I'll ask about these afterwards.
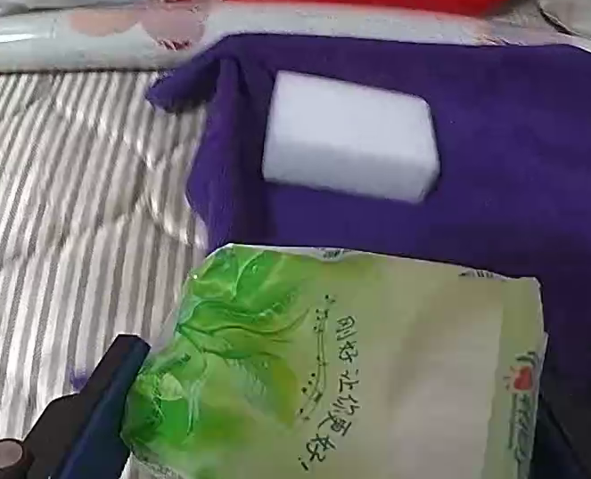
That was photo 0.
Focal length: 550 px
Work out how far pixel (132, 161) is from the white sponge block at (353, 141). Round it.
0.12 meters
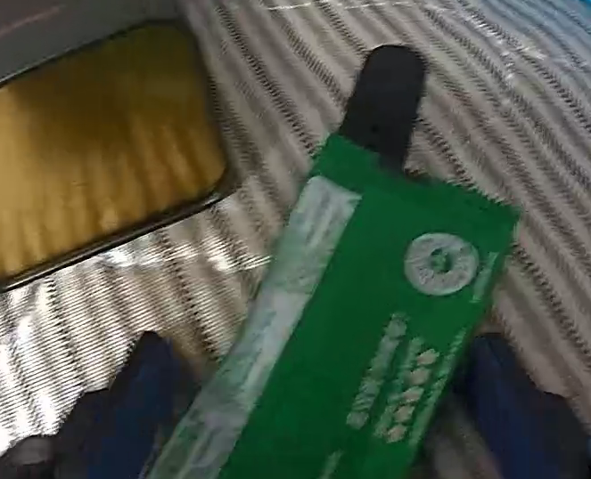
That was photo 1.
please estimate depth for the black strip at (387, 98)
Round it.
0.16 meters
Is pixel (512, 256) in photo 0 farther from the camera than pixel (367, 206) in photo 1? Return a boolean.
True
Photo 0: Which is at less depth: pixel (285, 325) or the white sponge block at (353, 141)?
Pixel (285, 325)
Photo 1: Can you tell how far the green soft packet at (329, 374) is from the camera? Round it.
0.11 meters
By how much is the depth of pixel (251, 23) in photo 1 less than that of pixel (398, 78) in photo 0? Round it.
0.12 meters
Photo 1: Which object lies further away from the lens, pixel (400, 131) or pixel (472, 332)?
Pixel (400, 131)
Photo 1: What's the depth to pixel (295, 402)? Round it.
0.11 meters
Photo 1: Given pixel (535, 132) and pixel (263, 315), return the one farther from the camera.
Pixel (535, 132)
